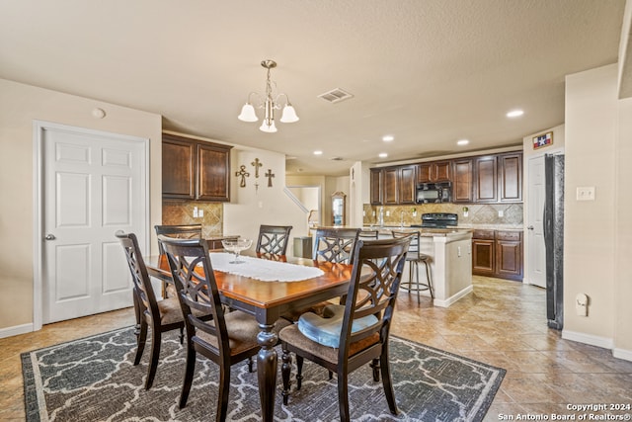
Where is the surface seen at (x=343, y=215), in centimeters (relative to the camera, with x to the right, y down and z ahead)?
(85, 16, 957)

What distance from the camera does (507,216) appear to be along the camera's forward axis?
5484 millimetres

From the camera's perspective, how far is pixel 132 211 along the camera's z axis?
356 centimetres

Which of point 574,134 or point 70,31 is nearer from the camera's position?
point 70,31

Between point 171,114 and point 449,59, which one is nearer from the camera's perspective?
point 449,59

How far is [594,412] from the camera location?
169cm

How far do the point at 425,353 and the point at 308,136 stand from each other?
343 cm

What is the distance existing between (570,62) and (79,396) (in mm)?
4185

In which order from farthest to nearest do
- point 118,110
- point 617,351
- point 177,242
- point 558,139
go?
point 558,139, point 118,110, point 617,351, point 177,242

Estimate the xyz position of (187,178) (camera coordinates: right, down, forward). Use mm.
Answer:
(-1806, -457, 4262)

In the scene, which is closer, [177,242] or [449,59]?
[177,242]

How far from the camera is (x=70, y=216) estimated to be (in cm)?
316

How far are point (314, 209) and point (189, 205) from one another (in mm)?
6195

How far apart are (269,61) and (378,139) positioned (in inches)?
116

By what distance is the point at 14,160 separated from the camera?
2789mm

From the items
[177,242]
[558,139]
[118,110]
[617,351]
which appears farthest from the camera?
[558,139]

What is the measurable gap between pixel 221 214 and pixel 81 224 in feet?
6.91

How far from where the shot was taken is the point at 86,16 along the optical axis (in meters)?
1.84

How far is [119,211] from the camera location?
11.4 ft

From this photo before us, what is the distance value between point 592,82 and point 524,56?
741mm

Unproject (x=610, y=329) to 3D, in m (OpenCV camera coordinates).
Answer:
(2.40, 0.96, 2.47)

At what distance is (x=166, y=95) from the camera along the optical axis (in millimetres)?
3070

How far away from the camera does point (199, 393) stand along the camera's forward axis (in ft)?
6.13
